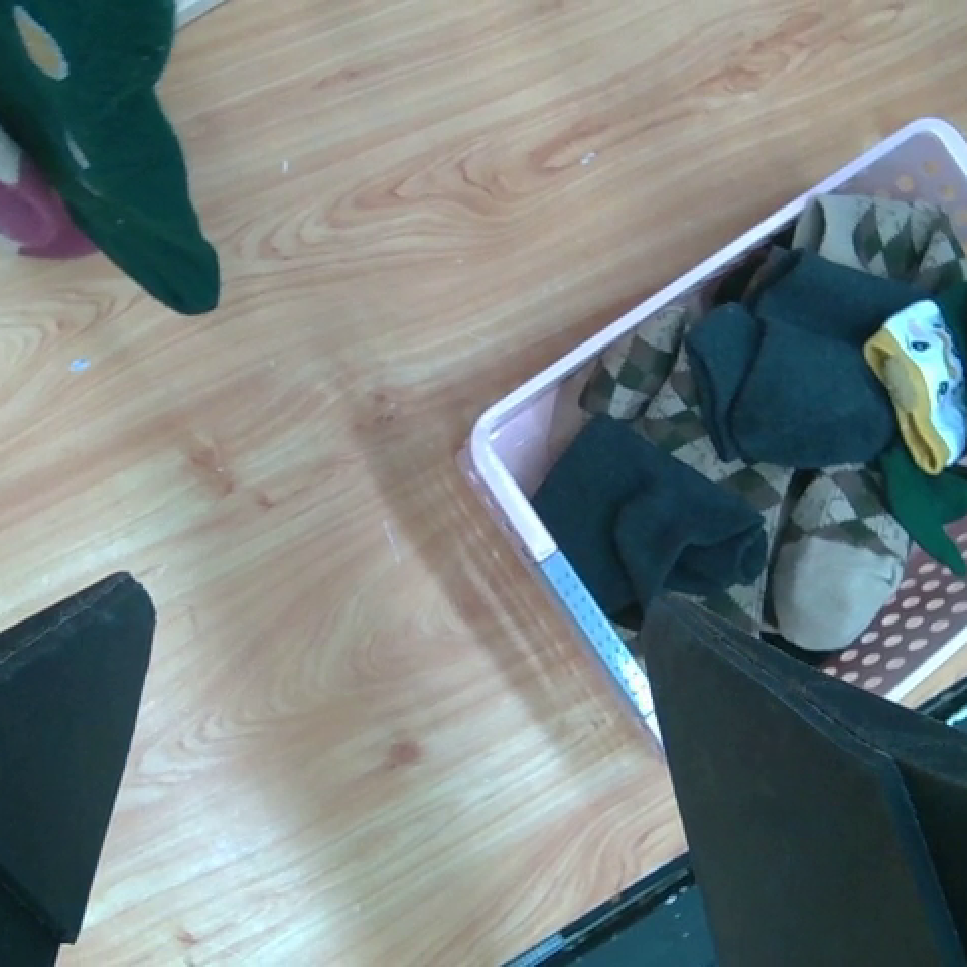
Operator: If you push the sock @ (911, 357) toward the centre of the photo, on which side of it are you, right or left?
Robot: Right.
Operator: Looking at a transparency of this image from its reverse side, is the sock @ (911, 357) to the right or left?
Robot: Left.
